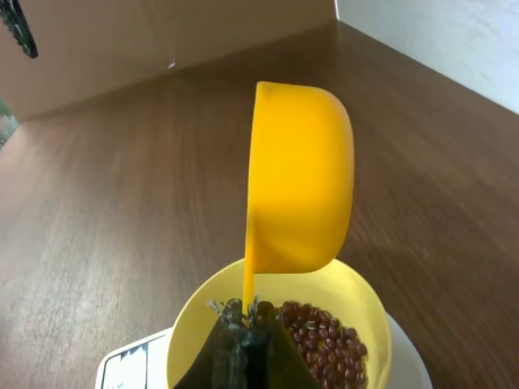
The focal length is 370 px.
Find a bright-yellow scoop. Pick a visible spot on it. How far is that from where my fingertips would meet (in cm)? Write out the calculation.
Where the fingertips would meet: at (253, 319), depth ≈ 9.5 cm
Bright-yellow scoop: at (301, 140), depth ≈ 10.2 cm
Ahead = object depth - fingertip depth = 10.2 - 9.5 = 0.7 cm
Right of the fingertips ≈ 1.3 cm
Down from the fingertips ≈ -4.7 cm
Distance = sqrt(ahead^2 + right^2 + down^2) = sqrt(0.7^2 + 1.3^2 + (-4.7)^2) = 4.9 cm
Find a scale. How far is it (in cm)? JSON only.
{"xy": [133, 366], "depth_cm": 27.2}
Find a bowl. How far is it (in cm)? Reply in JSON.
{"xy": [331, 287], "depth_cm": 22.9}
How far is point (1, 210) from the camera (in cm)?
55.2
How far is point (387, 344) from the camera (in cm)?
17.5
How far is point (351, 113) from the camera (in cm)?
53.1
